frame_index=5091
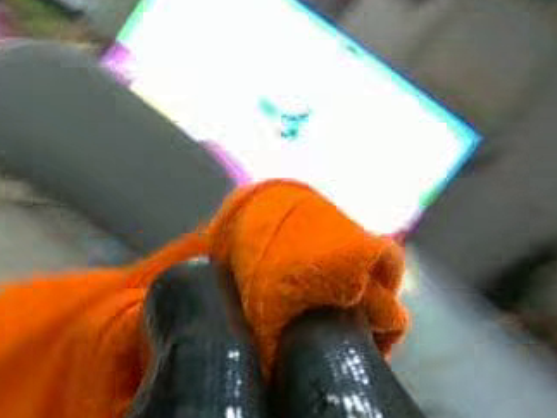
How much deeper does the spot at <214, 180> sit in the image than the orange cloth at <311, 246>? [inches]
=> 30.4
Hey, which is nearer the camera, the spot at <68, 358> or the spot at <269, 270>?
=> spot at <269, 270>
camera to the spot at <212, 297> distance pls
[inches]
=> 2.9
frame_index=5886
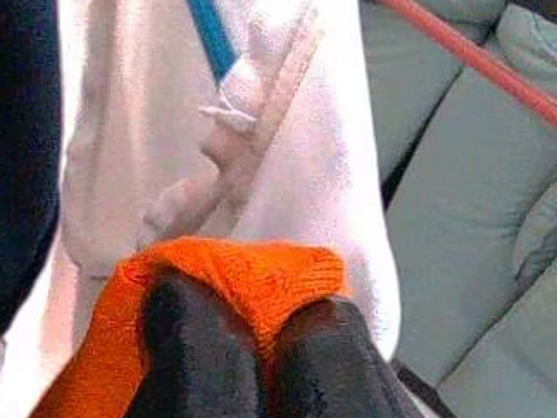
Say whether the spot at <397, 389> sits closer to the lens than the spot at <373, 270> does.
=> Yes.
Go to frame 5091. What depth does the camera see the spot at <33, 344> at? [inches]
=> 4.6
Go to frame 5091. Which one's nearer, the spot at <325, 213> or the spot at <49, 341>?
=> spot at <325, 213>
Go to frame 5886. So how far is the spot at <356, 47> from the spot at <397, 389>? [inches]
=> 3.0
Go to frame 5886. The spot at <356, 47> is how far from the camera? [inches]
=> 5.1
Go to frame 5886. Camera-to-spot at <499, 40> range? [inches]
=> 30.0
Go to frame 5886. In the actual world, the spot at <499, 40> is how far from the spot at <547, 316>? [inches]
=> 11.8
